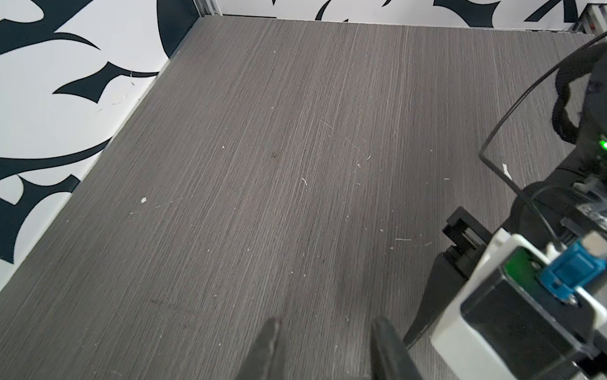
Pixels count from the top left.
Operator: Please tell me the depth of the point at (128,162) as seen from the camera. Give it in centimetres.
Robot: 45.2 cm
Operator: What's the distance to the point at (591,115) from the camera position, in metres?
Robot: 0.116 m
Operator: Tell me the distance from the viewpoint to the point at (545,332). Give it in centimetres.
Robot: 9.6 cm
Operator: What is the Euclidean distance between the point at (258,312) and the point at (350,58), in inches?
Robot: 15.2 in
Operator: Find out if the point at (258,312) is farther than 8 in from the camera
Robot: yes
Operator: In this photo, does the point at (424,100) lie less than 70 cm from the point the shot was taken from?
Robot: yes
